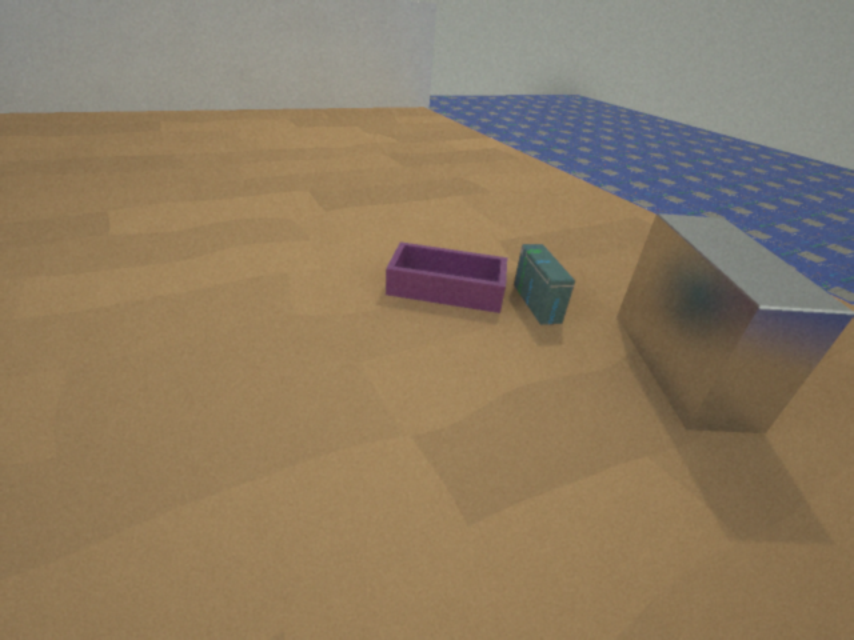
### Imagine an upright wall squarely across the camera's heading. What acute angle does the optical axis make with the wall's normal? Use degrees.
35

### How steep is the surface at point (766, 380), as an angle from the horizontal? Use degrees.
90

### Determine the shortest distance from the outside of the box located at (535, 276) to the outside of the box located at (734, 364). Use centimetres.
4

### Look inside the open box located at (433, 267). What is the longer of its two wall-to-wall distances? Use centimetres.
8

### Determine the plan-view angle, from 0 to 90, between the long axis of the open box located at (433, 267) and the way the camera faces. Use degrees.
83

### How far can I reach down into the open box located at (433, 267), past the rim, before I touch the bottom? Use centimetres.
2

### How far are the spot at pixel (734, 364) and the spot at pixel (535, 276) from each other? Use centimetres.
13

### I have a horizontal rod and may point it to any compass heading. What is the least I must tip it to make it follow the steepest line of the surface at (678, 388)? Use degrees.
90

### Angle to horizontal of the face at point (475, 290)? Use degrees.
89

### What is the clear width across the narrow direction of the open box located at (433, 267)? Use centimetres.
4

